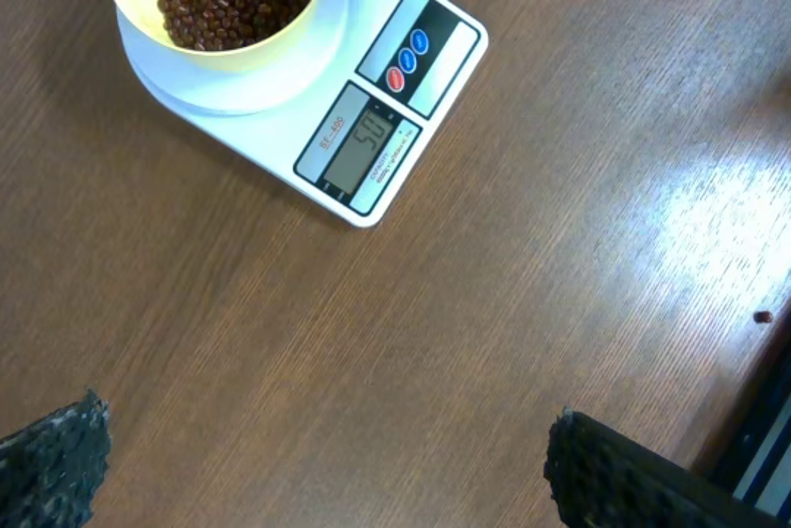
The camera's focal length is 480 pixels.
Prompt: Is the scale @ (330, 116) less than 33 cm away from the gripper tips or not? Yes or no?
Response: Yes.

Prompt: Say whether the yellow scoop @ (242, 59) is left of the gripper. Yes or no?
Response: Yes.

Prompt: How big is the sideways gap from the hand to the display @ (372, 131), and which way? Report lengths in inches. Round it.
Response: Probably 1 in right.

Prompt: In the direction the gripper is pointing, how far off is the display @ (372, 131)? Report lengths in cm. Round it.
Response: About 23 cm along the axis.

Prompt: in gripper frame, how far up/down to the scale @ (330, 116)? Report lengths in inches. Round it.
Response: Shift 1 in up.

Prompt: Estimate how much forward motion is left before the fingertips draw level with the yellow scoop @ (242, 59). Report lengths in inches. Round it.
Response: 8 in in the pointing direction.

